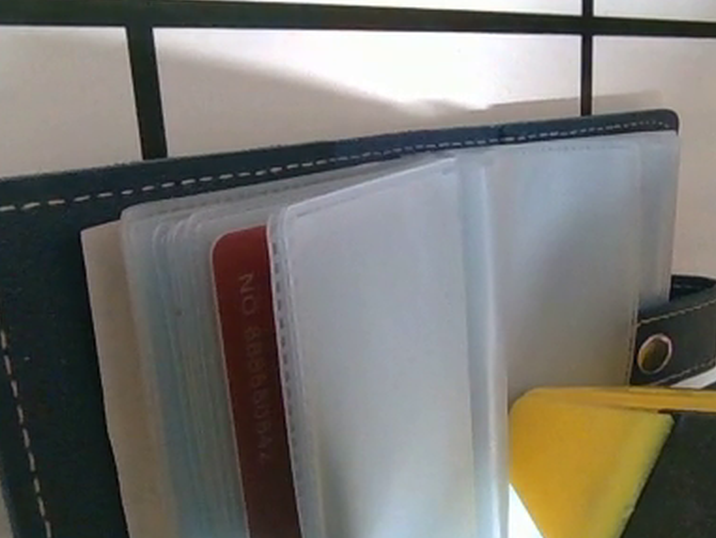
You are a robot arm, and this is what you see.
Operator: Checking: how far is the spot at (155, 503) from my camera right now?
Options: 10.1 centimeters | 17.9 centimeters | 31.8 centimeters
Robot: 10.1 centimeters
Operator: Give the depth of the spot at (250, 450) relative to the camera.
Options: 18.3 centimeters | 5.2 centimeters | 9.7 centimeters
Robot: 9.7 centimeters
Operator: Who is nearer to the camera, the spot at (461, 36) or the spot at (418, 433)?
Options: the spot at (461, 36) | the spot at (418, 433)
Robot: the spot at (418, 433)
Operator: The spot at (480, 360) is how far from the camera?
Options: 7.2 centimeters | 13.1 centimeters
Robot: 13.1 centimeters
Operator: In terms of distance to the camera, which is greater: the spot at (470, 382) or the spot at (121, 375)?
Options: the spot at (121, 375) | the spot at (470, 382)
Robot: the spot at (470, 382)
